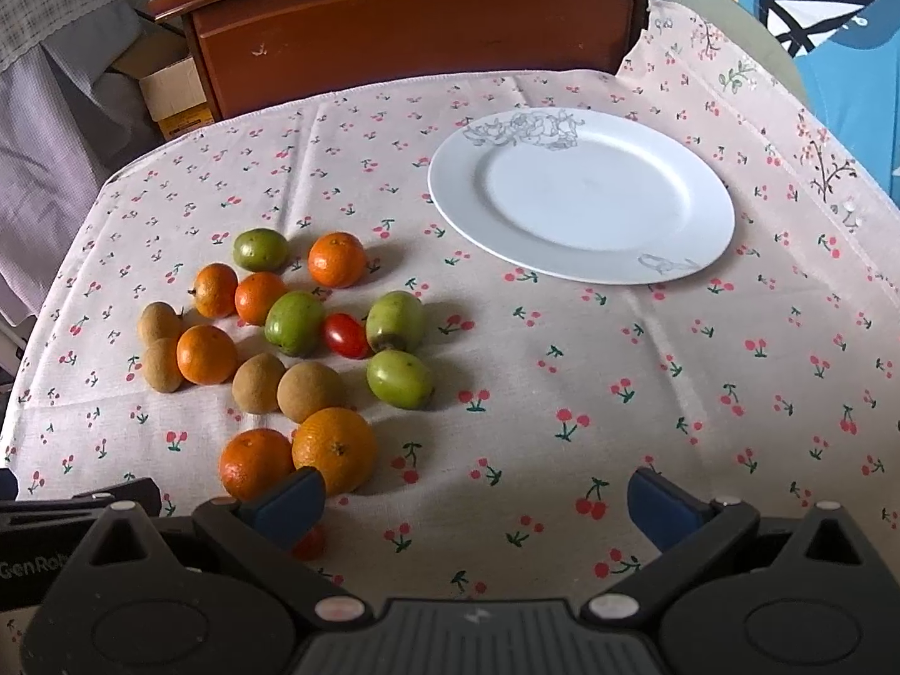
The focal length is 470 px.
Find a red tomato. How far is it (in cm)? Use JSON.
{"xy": [346, 335], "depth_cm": 21.3}
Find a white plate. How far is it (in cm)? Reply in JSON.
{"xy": [581, 192], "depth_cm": 28.7}
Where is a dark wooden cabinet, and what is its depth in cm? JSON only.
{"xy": [413, 23], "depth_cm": 34.7}
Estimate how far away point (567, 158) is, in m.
0.310
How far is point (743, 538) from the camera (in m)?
0.071
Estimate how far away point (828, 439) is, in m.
0.183
